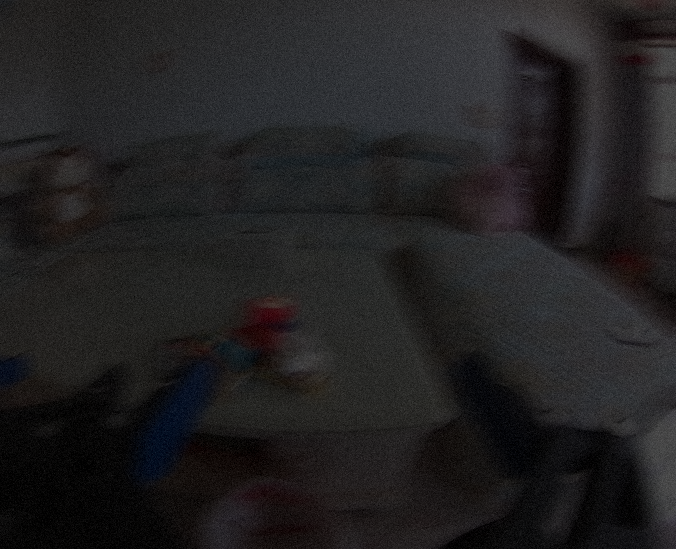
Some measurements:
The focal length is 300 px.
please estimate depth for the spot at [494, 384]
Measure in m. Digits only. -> 0.089
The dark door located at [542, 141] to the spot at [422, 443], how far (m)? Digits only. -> 2.875
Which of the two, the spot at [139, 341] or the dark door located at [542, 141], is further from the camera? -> dark door located at [542, 141]
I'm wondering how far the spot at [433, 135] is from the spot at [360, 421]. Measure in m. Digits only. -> 1.873
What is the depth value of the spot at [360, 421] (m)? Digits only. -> 0.378
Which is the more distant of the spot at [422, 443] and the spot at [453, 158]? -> spot at [453, 158]
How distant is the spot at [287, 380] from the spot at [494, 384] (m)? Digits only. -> 0.383
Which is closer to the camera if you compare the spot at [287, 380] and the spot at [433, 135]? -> spot at [287, 380]
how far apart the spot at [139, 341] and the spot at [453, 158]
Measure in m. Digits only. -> 1.891
